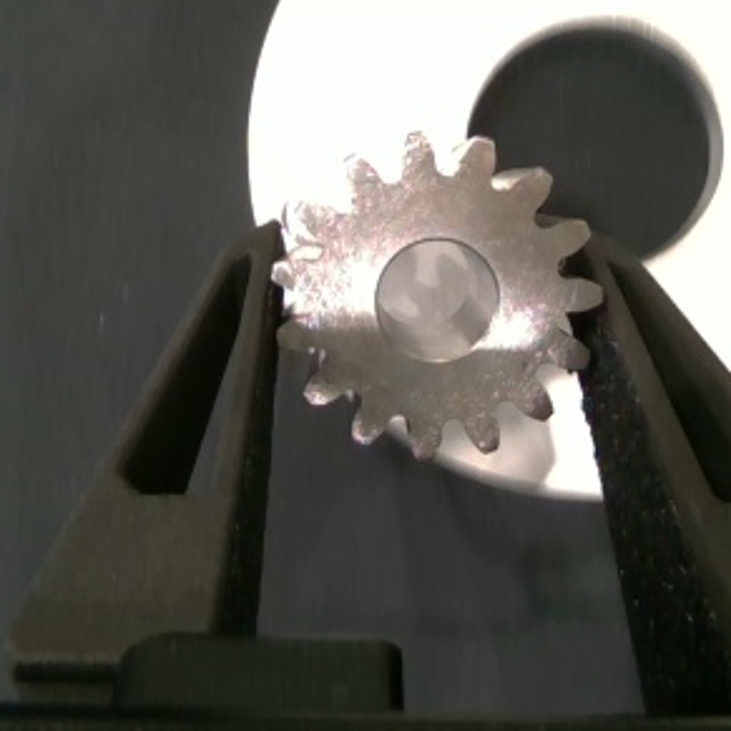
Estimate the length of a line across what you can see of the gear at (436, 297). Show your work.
Real size ≈ 3.6 cm
Edge pixels: (418, 133), (451, 420)
Apparent size = √((451 − 418)² + (420 − 133)²) = 289 px
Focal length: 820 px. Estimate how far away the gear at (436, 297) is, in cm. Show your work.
Distance = focal length × real size ÷ apparent size = 820 × 3.6 ÷ 289 = 10.2 cm
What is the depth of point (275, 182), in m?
0.165
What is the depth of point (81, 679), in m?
0.064
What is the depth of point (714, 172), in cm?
16.6
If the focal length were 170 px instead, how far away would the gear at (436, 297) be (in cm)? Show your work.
Distance = focal length × real size ÷ apparent size = 170 × 3.6 ÷ 289 = 2.1 cm
